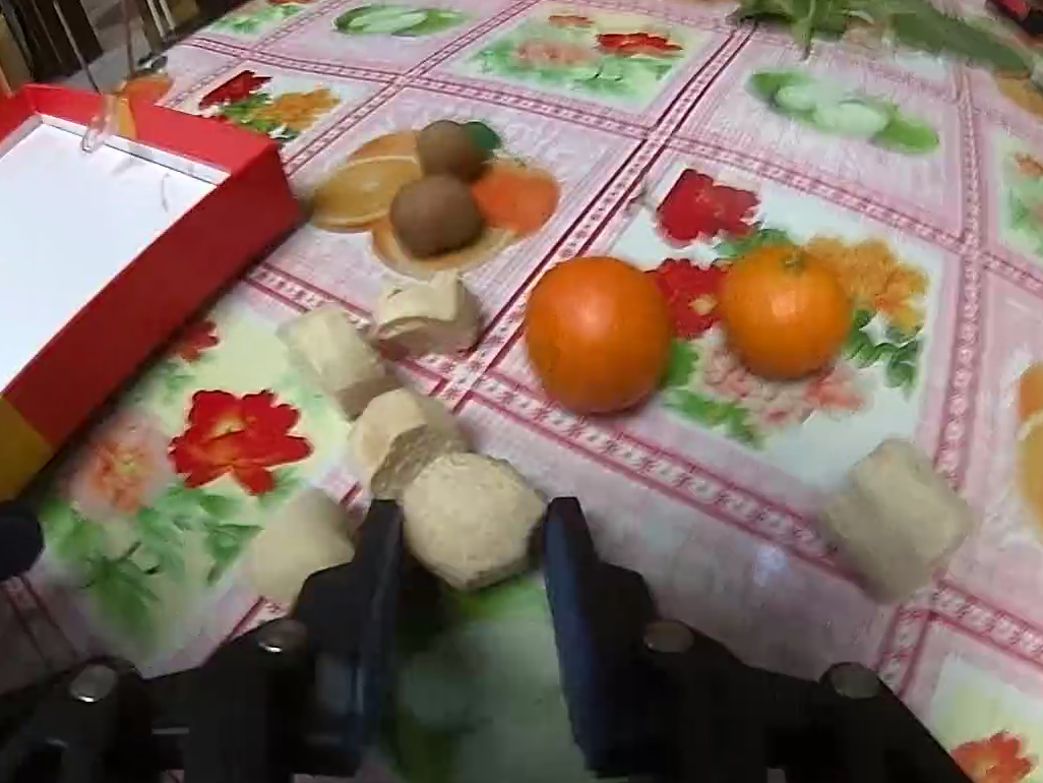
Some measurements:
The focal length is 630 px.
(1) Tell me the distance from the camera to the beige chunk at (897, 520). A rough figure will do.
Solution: 4 inches
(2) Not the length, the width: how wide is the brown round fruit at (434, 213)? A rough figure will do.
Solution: 1 inch
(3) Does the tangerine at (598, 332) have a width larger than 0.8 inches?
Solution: yes
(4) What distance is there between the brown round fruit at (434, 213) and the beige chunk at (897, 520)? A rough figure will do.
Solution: 6 inches
